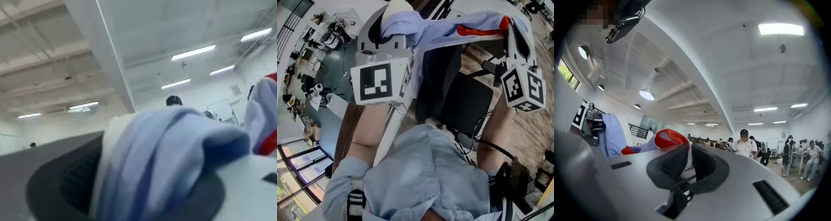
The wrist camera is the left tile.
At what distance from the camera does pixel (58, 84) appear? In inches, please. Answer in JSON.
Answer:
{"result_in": 187.9}
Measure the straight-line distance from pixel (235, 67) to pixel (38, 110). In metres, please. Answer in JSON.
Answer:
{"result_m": 8.636}
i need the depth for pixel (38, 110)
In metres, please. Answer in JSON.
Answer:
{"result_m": 5.818}
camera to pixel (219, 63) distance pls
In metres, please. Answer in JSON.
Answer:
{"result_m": 6.145}
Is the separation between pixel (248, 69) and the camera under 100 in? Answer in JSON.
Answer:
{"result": false}
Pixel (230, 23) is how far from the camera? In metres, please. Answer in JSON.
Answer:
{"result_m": 4.101}
